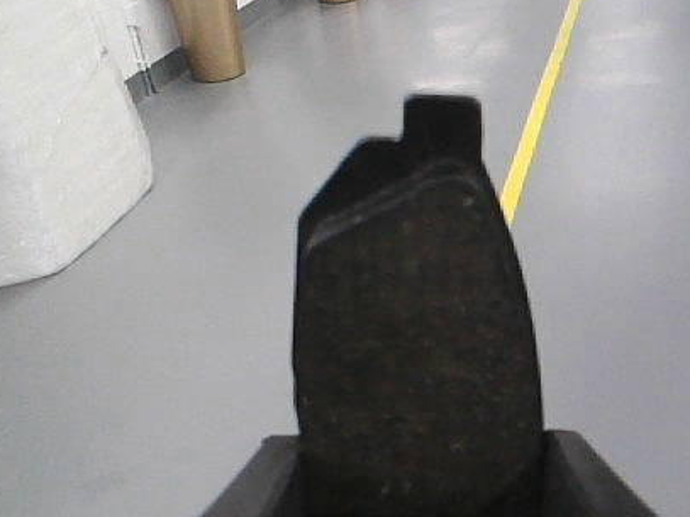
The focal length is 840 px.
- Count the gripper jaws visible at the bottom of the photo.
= There are two gripper jaws.
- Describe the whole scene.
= A gripper holds a dark brown and black object with a small tab at its top, above a smooth grey floor. A yellow line runs along the floor toward the upper right. A white wrapped bulk stands on the left, with brown cylindrical objects near the wall behind it.
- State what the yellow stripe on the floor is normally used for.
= Marking out walkways or work areas.
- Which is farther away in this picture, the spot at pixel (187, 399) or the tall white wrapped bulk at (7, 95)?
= tall white wrapped bulk at (7, 95)
